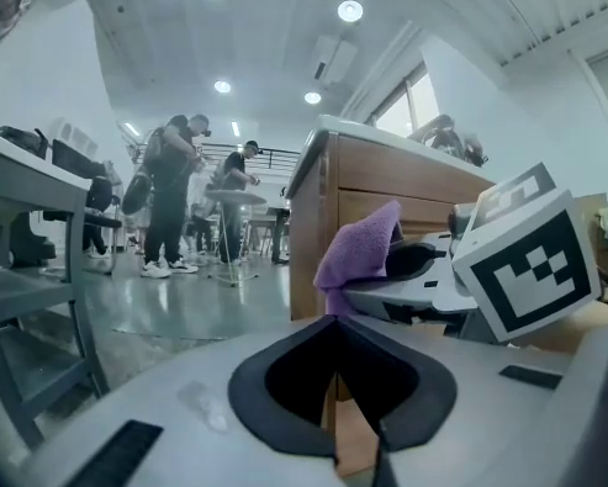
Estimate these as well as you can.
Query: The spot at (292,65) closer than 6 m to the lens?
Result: Yes.
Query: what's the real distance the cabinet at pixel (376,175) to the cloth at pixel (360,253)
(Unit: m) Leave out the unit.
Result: 0.13
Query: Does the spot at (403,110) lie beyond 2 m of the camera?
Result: Yes.
